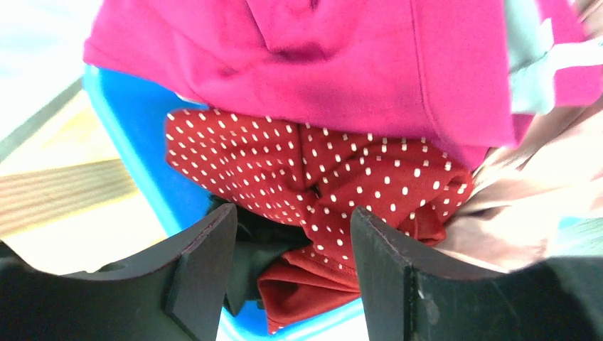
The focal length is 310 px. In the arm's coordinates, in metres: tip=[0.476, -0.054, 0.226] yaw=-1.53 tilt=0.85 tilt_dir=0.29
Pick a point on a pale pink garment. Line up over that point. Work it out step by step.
Pale pink garment: at (512, 206)
Where the gripper would land: (318, 195)
Offset right in the image ≈ 0.122 m
Offset up in the image ≈ -0.005 m
Image right, in the arm's axes = (cos(yaw), sin(yaw)) = (cos(-1.53), sin(-1.53)) = (0.041, -0.999)
Image up, in the arm's axes = (-sin(yaw), cos(yaw)) = (0.999, 0.041)
Move = offset right · image right + offset up · image up = 0.122 · (0.041, -0.999) + (-0.005) · (0.999, 0.041) = (0.000, -0.122) m
Goal = tip + move = (0.476, -0.054) + (0.000, -0.122) = (0.476, -0.176) m
Length of the move = √(0.000² + (-0.122)²) = 0.122 m
Lined up before moving (within 0.02 m)? 0.122 ≥ 0.02, so no
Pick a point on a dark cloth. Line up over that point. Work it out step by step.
Dark cloth: at (259, 249)
Where the gripper would land: (318, 195)
Offset right in the image ≈ -0.060 m
Offset up in the image ≈ -0.054 m
Image right, in the arm's axes = (cos(yaw), sin(yaw)) = (cos(-1.53), sin(-1.53)) = (0.041, -0.999)
Image up, in the arm's axes = (-sin(yaw), cos(yaw)) = (0.999, 0.041)
Move = offset right · image right + offset up · image up = -0.060 · (0.041, -0.999) + (-0.054) · (0.999, 0.041) = (-0.056, 0.058) m
Goal = tip + move = (0.476, -0.054) + (-0.056, 0.058) = (0.420, 0.004) m
Length of the move = √((-0.056)² + 0.058²) = 0.081 m
Lined up before moving (within 0.02 m)? 0.081 ≥ 0.02, so no
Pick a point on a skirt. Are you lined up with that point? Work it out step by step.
Skirt: at (341, 177)
Where the gripper would land: (318, 195)
Offset right in the image ≈ 0.018 m
Offset up in the image ≈ 0.012 m
Image right, in the arm's axes = (cos(yaw), sin(yaw)) = (cos(-1.53), sin(-1.53)) = (0.041, -0.999)
Image up, in the arm's axes = (-sin(yaw), cos(yaw)) = (0.999, 0.041)
Move = offset right · image right + offset up · image up = 0.018 · (0.041, -0.999) + 0.012 · (0.999, 0.041) = (0.013, -0.017) m
Goal = tip + move = (0.476, -0.054) + (0.013, -0.017) = (0.489, -0.071) m
Length of the move = √(0.013² + (-0.017)²) = 0.021 m
Lined up (within 0.02 m)? 0.021 ≥ 0.02, so no
